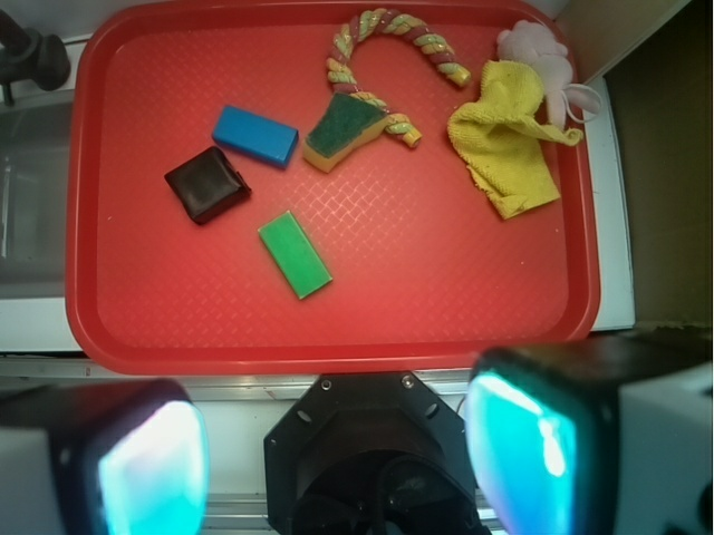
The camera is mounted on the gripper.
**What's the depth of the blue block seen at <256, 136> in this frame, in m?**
0.28 metres

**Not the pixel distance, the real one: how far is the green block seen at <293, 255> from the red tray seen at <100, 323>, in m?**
0.16 metres

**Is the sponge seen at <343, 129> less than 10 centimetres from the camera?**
no

